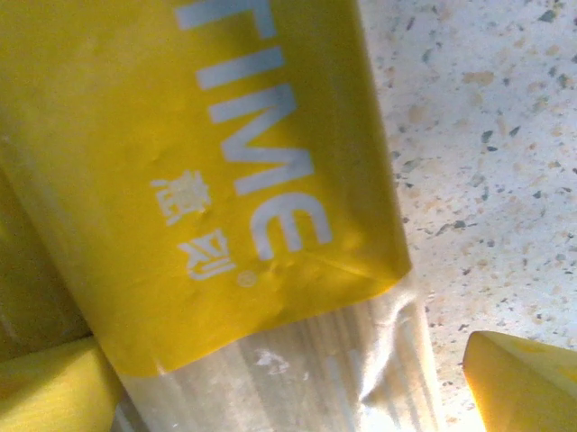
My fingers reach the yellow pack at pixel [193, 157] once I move 2.1 cm left, 5.2 cm up and 0.2 cm forward.
